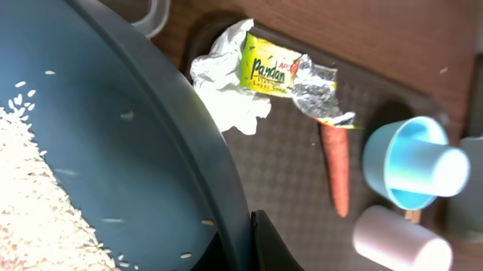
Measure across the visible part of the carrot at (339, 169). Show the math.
Physical size ≈ 2.5 cm
Endpoints: (329, 171), (349, 169)
Size in the image = √((349 − 329)² + (171 − 169)²) = 20 px
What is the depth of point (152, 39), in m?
0.228
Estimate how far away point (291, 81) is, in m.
0.273
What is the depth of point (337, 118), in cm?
25.4
